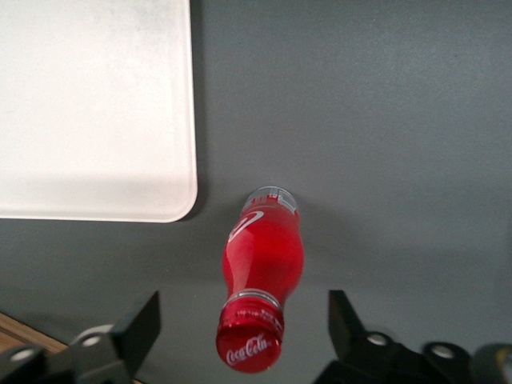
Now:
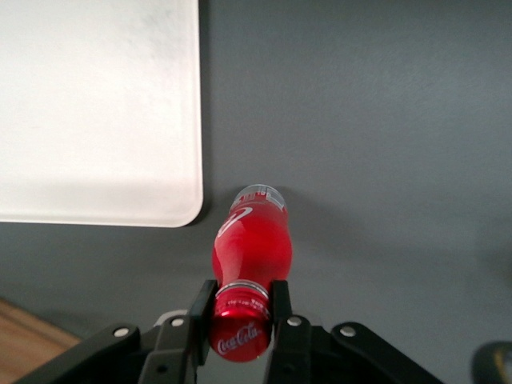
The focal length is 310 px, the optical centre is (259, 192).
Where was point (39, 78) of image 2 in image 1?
[11, 54]
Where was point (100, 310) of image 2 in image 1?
[87, 314]
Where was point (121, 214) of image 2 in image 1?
[107, 209]
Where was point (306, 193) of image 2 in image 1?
[313, 183]
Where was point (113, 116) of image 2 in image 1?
[95, 98]
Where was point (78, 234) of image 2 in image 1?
[61, 231]
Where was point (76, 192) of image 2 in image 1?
[57, 184]
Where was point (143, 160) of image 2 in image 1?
[130, 147]
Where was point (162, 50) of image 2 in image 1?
[149, 21]
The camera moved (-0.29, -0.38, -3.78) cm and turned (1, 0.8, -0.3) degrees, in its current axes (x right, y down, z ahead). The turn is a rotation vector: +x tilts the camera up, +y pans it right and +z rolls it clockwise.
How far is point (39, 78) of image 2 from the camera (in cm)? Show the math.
Match in image 1: (11, 54)
Lens distortion: small
Corrected for the turn = (11, 54) rotated by (-1, -0.8, 0.3) degrees = (6, 58)
Parallax in x = 6 - 39 = -33 px
Pixels from centre = 6 - 259 = -253 px
Depth = (focal length × move right - pixels from centre × move ahead) / parallax = (310 × (-0.29) - (-253) × (-3.78)) / (-33) = (-89.9 - 956.34) / (-33) = -1046.24 / (-33) = 31.7 cm
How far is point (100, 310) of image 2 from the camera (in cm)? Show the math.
Match in image 1: (87, 314)
Lens distortion: small
Corrected for the turn = (87, 314) rotated by (-1, -0.8, 0.3) degrees = (79, 320)
Parallax in x = 79 - 100 = -21 px
Pixels from centre = 79 - 259 = -180 px
Depth = (focal length × move right - pixels from centre × move ahead) / parallax = (310 × (-0.29) - (-180) × (-3.78)) / (-21) = (-89.9 - 680.4) / (-21) = -770.3 / (-21) = 36.7 cm
